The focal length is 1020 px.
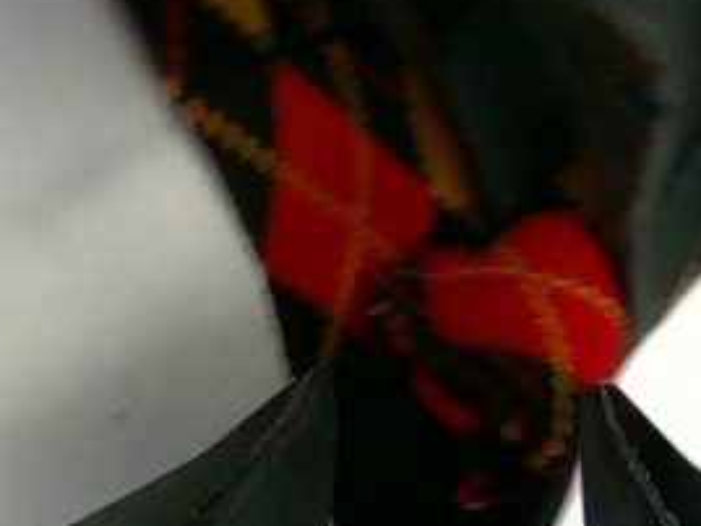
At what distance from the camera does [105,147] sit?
0.187 metres

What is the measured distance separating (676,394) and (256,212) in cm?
11.4

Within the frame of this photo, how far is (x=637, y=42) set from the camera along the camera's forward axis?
0.375 feet

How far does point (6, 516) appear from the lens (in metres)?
0.167

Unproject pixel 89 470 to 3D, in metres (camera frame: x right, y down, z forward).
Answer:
(-0.042, 0.034, 0.174)

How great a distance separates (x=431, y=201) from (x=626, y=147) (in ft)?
0.207

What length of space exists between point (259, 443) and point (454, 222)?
98mm

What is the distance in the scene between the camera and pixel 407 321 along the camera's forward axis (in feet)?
0.590

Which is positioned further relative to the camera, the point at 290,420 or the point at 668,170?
the point at 668,170

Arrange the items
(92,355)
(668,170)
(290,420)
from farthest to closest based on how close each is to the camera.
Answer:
(92,355), (668,170), (290,420)

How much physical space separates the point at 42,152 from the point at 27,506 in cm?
5.9

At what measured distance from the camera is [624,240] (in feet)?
0.542

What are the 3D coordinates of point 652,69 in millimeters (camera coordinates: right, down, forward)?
(37, -24, 120)

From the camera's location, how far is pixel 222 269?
0.192 m

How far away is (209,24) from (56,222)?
0.045 meters

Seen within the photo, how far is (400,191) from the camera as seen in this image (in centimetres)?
19.9

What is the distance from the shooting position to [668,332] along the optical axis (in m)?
0.242

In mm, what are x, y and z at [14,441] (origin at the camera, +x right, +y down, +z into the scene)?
(-53, 28, 170)

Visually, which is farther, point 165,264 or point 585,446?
point 165,264

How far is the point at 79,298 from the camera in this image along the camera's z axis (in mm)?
179

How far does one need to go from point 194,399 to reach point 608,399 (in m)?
0.082

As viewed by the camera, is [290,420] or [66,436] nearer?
[290,420]

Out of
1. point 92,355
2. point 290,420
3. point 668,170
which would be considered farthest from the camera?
point 92,355
